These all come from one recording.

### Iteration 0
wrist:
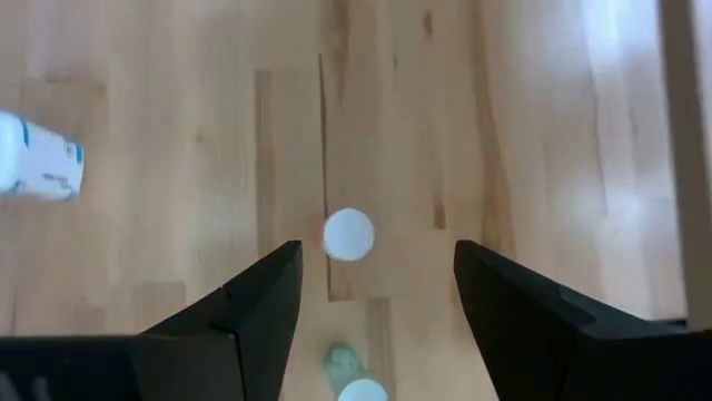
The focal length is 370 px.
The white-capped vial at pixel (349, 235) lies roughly 7.4 cm from the fingertips.
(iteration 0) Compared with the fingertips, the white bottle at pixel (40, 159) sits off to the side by 16.1 cm left.

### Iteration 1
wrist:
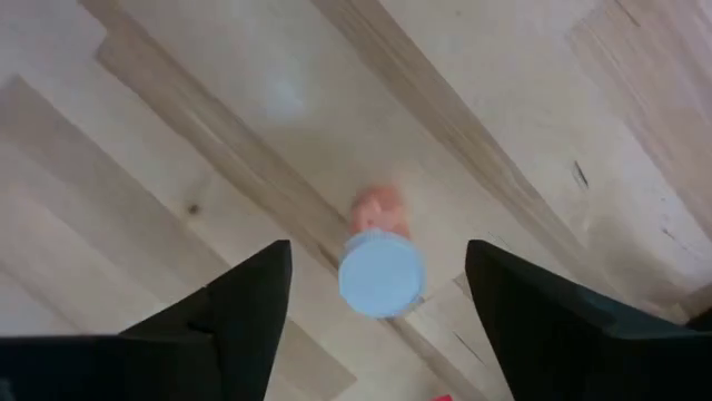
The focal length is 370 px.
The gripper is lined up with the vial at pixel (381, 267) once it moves 0.2 cm left and 0.2 cm down.
